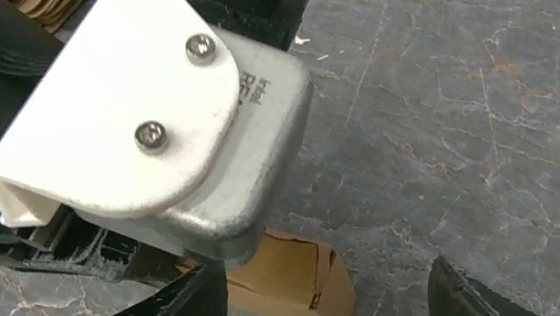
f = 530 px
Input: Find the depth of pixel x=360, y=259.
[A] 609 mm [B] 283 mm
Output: B
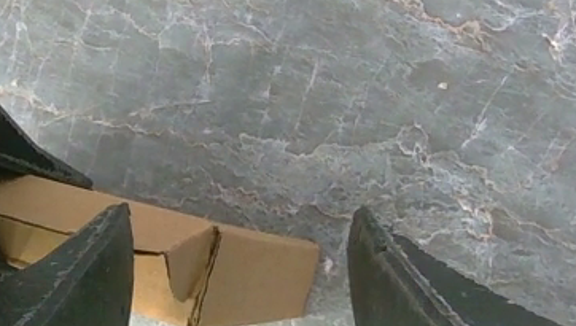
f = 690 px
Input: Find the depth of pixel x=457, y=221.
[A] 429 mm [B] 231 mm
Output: B
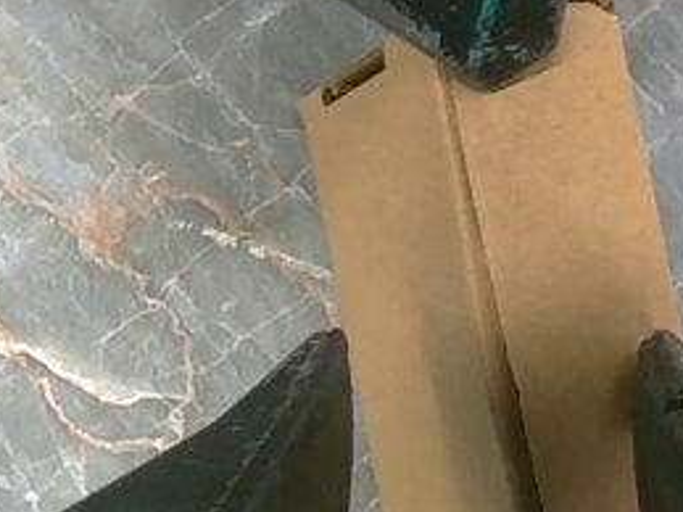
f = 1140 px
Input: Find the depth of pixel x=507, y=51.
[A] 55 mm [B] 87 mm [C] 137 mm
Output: C
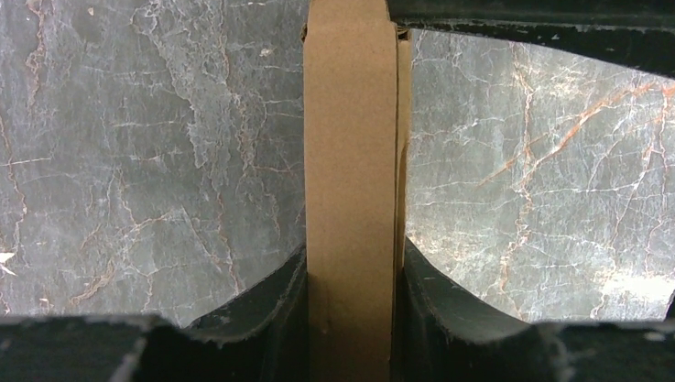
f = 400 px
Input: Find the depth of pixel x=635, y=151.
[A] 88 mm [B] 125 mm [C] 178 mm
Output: C
